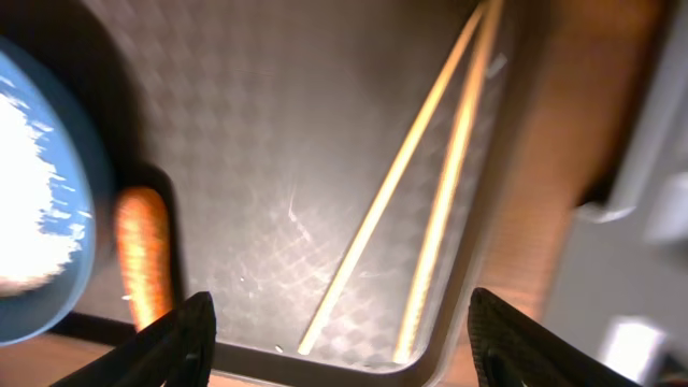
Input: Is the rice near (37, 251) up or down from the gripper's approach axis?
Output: down
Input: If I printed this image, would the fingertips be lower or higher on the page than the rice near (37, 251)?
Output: lower
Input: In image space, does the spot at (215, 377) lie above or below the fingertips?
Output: below
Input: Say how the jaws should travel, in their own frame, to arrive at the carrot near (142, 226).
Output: left: 0.119 metres, down: 0.034 metres, forward: 0.107 metres
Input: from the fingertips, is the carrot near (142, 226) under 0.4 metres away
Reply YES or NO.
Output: YES
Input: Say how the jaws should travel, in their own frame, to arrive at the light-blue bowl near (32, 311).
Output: left: 0.205 metres, down: 0.096 metres, forward: 0.103 metres
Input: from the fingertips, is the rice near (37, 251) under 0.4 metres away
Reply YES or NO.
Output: YES
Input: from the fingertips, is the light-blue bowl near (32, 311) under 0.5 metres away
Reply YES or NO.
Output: YES
